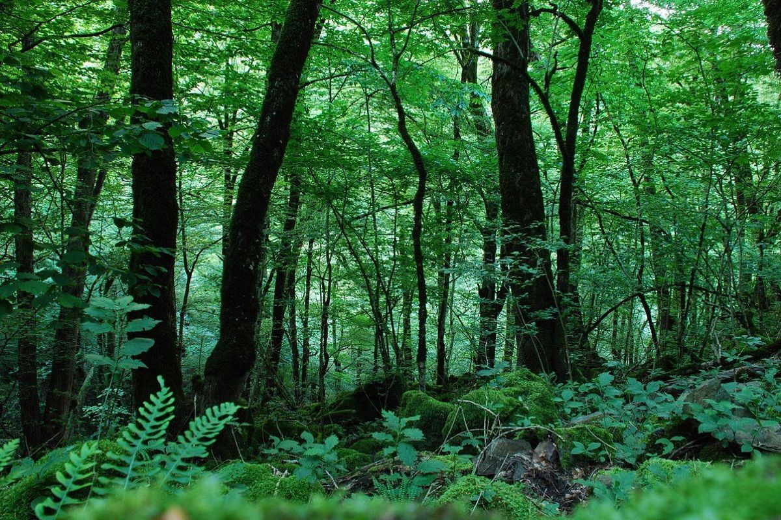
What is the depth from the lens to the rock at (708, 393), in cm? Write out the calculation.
Edge pixels: (680, 400), (723, 388)
Physical span across the view: about 33.7 cm
Span in pixels = sqrt((723 - 680)^2 + (400 - 388)^2) = 45 px
Focal length: about 470 px
Depth = focal length * physical span / span in pixels = 470 * 33.7 / 45 = 352.0 cm
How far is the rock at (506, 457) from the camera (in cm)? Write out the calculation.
Edge pixels: (479, 458), (529, 457)
Physical span across the view: about 31.6 cm
Span in pixels = sqrt((529 - 479)^2 + (458 - 457)^2) = 50 px
Depth = focal length * physical span / span in pixels = 470 * 31.6 / 50 = 297.0 cm
